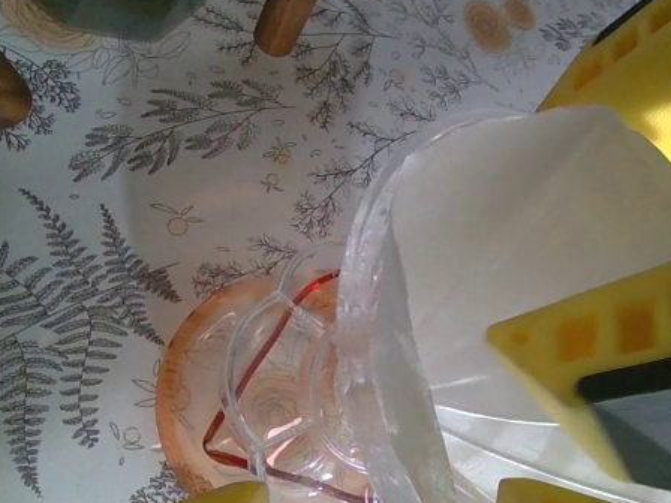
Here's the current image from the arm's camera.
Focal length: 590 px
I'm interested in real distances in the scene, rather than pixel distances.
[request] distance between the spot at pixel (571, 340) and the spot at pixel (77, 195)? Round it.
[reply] About 8 in apart.
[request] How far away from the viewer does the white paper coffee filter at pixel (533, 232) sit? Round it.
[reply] 5 in.
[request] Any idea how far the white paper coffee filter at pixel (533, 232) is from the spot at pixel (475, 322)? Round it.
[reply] ~1 in
